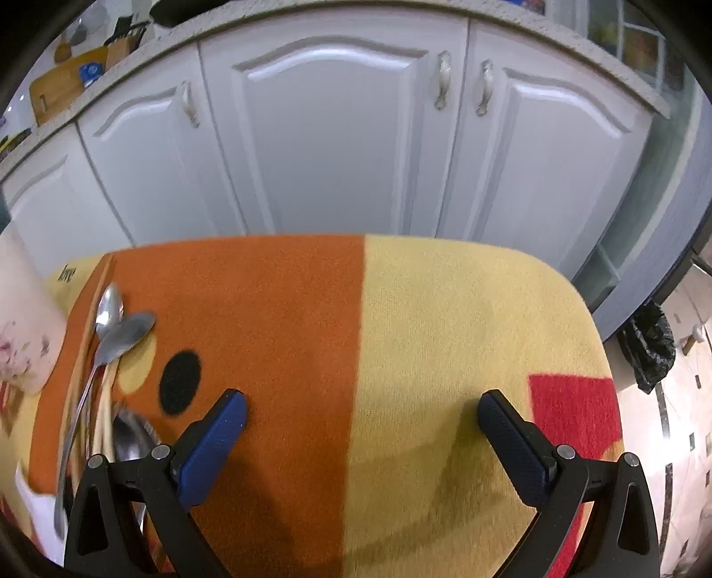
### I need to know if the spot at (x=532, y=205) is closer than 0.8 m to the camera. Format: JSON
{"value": true}

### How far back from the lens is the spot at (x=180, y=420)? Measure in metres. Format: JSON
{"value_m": 0.10}

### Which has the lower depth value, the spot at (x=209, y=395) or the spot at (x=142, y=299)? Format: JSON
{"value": "spot at (x=209, y=395)"}

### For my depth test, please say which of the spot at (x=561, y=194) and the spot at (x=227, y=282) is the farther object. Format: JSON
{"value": "spot at (x=561, y=194)"}

